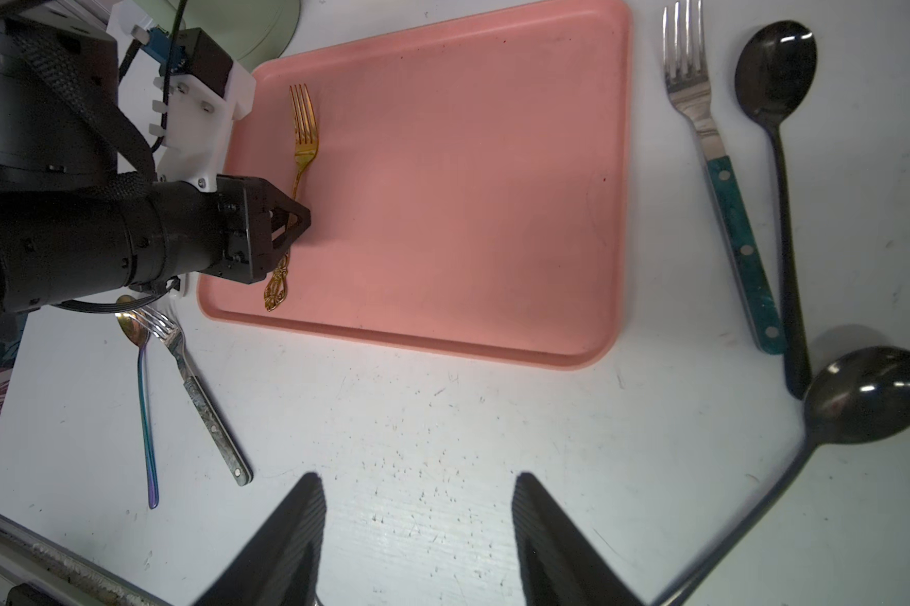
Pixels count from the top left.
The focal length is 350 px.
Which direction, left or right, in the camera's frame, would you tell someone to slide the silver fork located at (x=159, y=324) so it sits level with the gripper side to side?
right
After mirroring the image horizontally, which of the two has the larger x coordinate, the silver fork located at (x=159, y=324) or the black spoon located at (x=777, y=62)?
the silver fork
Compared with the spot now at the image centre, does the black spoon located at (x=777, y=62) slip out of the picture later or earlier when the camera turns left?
earlier
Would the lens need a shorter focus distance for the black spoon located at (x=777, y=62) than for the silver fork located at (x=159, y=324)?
yes
